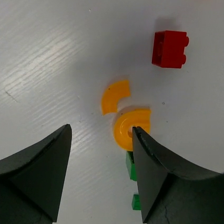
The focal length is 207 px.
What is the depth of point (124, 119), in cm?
22.0
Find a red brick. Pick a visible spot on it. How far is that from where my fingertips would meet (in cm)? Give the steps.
Where the fingertips would meet: pixel (100, 129), depth ≈ 14.9 cm
Red brick: pixel (169, 49), depth ≈ 17.7 cm
Ahead = object depth - fingertip depth = 17.7 - 14.9 = 2.8 cm
Right of the fingertips ≈ 5.8 cm
Down from the fingertips ≈ -6.6 cm
Total distance = √(ahead² + right² + down²) = √(2.8² + 5.8² + (-6.6)²) = 9.2 cm
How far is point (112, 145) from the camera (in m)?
0.235
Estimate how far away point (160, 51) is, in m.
0.191
